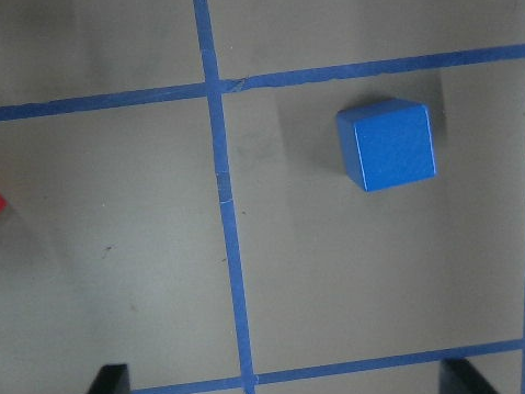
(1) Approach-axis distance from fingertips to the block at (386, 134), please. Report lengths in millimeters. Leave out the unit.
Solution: 176
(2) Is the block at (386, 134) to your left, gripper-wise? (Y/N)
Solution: N
